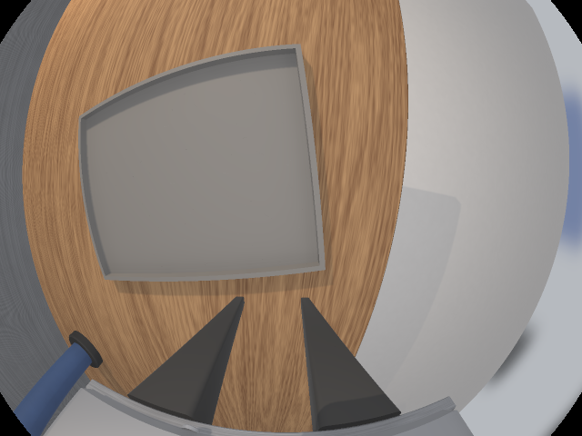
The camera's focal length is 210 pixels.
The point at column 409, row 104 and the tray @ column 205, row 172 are 1273 millimeters apart.
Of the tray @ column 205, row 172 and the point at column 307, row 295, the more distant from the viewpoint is the point at column 307, row 295.
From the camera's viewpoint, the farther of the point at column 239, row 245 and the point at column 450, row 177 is the point at column 450, row 177.
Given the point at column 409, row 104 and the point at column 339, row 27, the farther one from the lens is the point at column 409, row 104.
